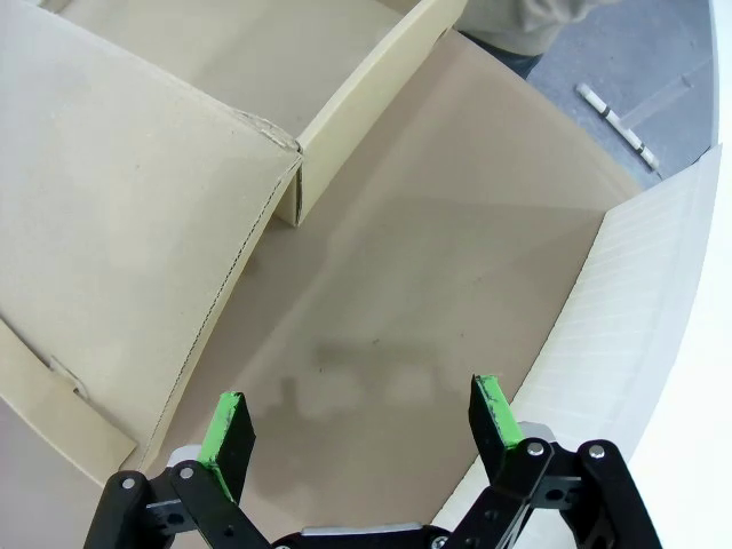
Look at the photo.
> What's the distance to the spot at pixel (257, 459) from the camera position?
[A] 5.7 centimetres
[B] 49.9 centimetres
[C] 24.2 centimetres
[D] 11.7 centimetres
[C] 24.2 centimetres
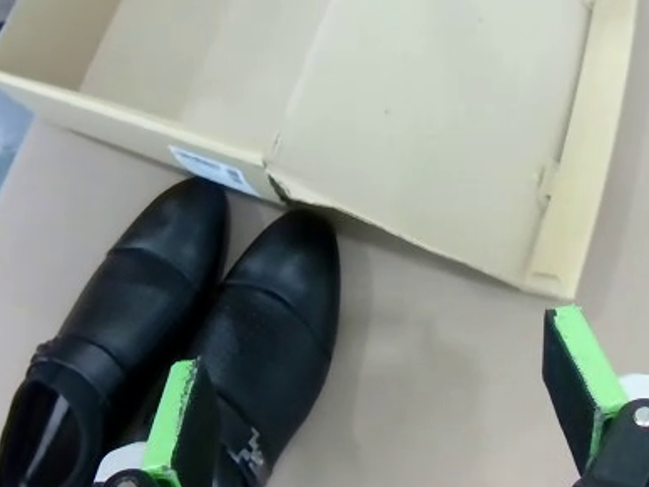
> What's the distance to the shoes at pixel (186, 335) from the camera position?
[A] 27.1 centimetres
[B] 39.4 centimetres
[B] 39.4 centimetres
